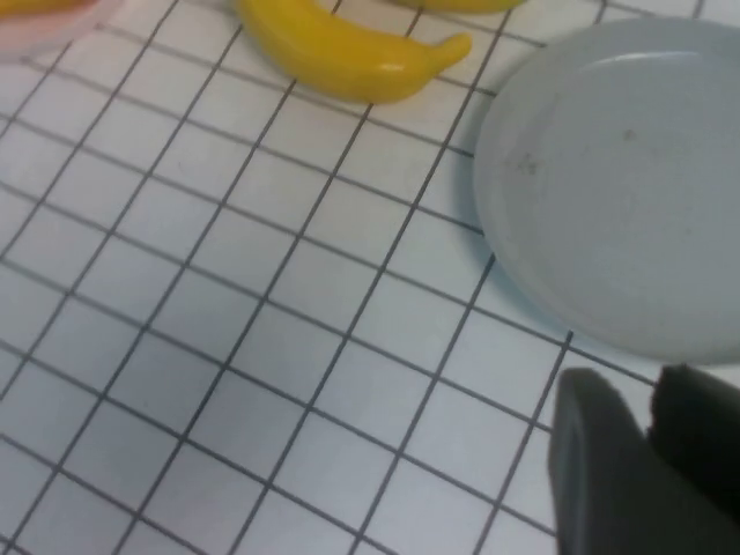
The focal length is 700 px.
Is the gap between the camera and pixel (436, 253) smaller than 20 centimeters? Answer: no
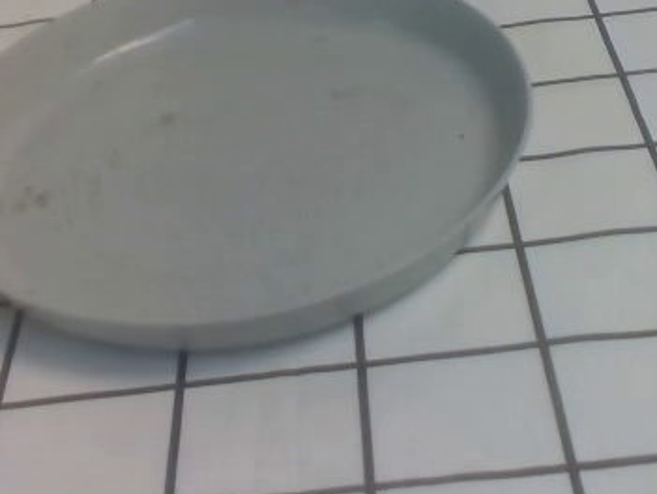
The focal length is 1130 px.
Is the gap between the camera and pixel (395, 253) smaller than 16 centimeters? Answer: no
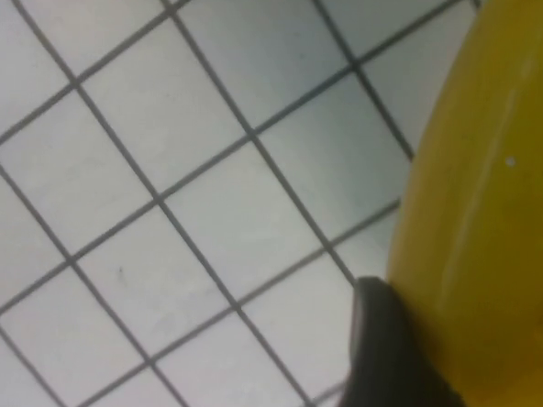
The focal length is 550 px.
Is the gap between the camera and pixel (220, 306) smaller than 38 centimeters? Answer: yes
